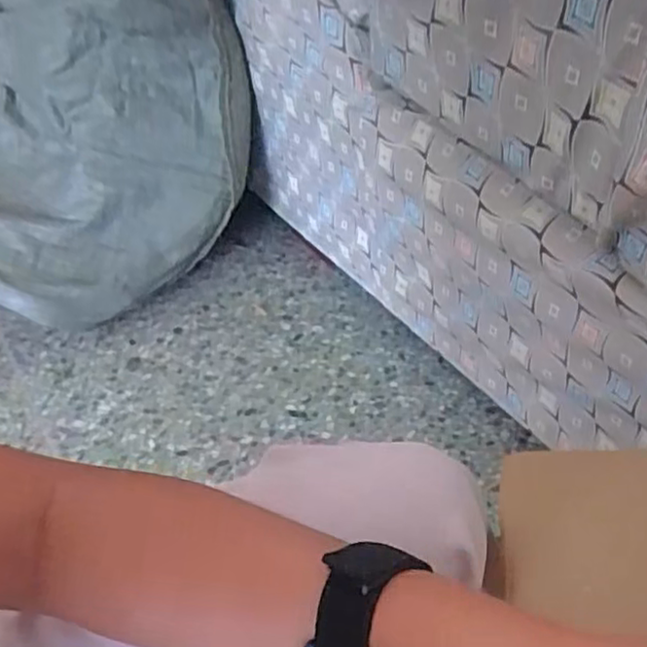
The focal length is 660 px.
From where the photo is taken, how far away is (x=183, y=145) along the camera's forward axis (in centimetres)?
125.1

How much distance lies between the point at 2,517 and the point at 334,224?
3.137 feet

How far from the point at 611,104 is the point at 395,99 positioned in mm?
378

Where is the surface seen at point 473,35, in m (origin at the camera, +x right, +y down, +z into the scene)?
(0.148, -0.264, 0.657)

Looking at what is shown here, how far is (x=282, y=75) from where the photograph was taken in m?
1.101

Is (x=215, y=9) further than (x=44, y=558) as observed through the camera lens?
Yes

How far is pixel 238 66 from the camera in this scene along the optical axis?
119.6cm

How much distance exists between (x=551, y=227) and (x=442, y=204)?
0.187m

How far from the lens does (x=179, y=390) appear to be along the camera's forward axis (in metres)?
1.185

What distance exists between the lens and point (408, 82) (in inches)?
32.01

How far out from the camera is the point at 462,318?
92.0 cm

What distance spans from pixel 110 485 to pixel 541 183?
1.695 feet

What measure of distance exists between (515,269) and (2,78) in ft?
3.131

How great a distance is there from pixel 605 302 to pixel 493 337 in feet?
0.812

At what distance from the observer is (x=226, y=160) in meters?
1.255

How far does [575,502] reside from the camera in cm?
43.2

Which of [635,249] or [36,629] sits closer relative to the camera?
[36,629]

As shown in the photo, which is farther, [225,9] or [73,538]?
[225,9]

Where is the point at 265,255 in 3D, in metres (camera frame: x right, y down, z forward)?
(-0.103, -0.125, 1.429)

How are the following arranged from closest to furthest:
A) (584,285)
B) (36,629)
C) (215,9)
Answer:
1. (36,629)
2. (584,285)
3. (215,9)

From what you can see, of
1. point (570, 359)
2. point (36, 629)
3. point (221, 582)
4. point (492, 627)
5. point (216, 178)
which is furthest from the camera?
point (216, 178)

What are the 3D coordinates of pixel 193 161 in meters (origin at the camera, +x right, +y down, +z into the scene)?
(-0.208, -0.265, 1.269)

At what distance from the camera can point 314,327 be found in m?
1.245
